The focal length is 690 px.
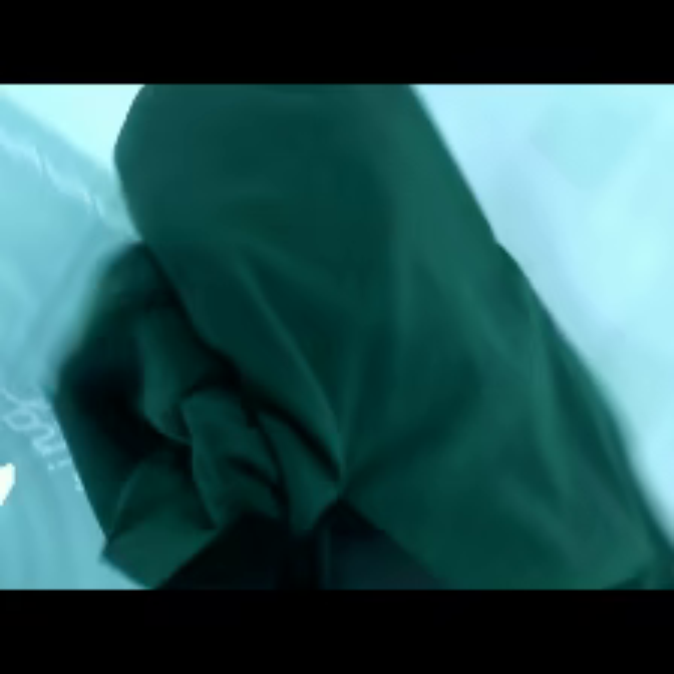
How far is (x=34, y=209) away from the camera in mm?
365

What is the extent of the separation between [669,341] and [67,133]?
302 mm

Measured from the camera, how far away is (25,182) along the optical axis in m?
0.365

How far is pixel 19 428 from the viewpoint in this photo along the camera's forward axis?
38.9cm

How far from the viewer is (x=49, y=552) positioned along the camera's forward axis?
397 millimetres

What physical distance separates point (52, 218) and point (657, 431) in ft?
1.014

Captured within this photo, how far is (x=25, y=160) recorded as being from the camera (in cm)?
36.4

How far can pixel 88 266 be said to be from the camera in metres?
0.361

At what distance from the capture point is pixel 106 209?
0.354m

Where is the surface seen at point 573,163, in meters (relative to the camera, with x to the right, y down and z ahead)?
(0.118, -0.088, 0.290)

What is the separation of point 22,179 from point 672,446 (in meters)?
0.339

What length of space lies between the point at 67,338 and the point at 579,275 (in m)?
0.255

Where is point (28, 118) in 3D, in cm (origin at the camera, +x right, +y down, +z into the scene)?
(-13.7, -13.3, 36.0)

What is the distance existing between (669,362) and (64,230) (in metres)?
0.296

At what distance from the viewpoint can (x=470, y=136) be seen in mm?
300

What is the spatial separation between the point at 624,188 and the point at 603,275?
3.6 cm

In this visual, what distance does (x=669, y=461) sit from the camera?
28.8cm

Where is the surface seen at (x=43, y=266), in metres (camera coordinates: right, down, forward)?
(-0.133, -0.058, 0.368)
